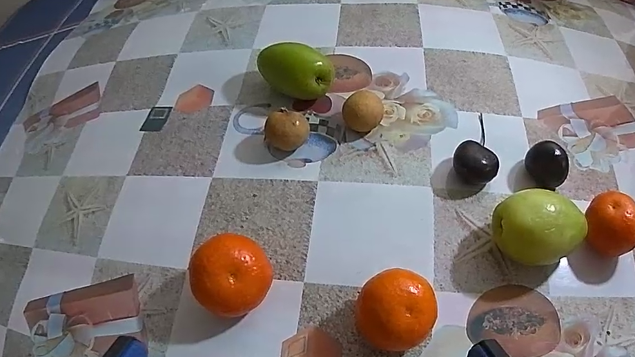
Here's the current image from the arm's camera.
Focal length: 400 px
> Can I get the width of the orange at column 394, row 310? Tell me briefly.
I'd say 3.6 cm.
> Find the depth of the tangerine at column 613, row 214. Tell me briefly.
It's 16.3 cm away.
